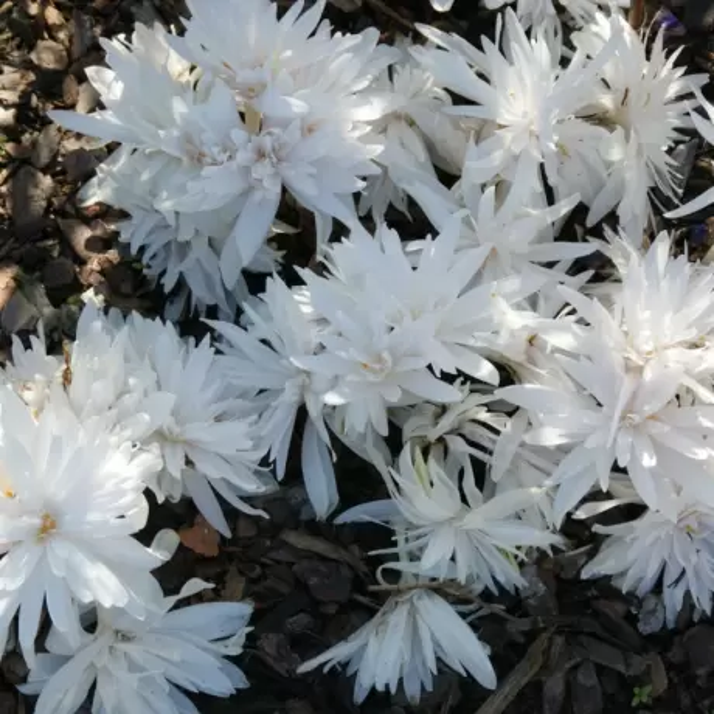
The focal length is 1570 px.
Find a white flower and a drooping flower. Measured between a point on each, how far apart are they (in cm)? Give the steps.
White flower: pixel (239, 128), depth ≈ 63.2 cm
Drooping flower: pixel (281, 384), depth ≈ 64.9 cm
Offset across the image ≈ 10.5 cm
Depth offset = 64.9 - 63.2 = 1.7 cm
Distance = √(offset across the image² + depth offset²) = √(10.5² + 1.7²) = 10.6 cm
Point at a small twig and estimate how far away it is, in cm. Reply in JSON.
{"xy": [446, 590], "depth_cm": 66.2}
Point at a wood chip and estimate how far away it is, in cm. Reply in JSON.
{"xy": [323, 550], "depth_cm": 69.7}
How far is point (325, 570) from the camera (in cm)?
69.6
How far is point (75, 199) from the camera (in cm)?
73.9
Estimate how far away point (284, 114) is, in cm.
62.3
